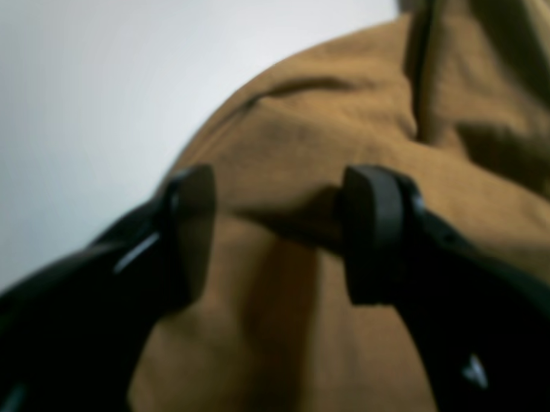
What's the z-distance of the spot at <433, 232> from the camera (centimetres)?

8

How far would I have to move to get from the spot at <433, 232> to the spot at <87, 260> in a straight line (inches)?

3

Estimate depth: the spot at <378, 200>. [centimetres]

8

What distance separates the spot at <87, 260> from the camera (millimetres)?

68

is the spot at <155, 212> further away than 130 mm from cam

No

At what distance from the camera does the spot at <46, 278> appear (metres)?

0.06

